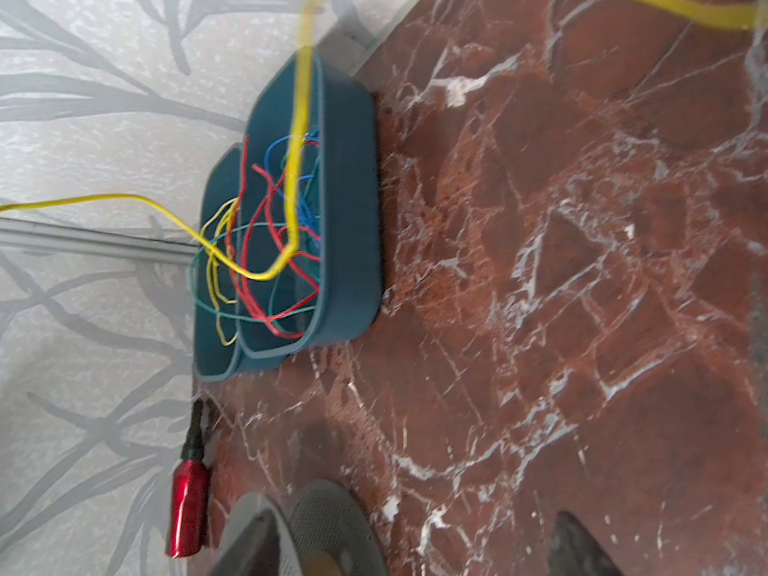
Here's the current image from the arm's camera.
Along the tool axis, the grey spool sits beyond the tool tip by 6in.
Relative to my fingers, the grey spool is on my left.
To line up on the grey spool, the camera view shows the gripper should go down.
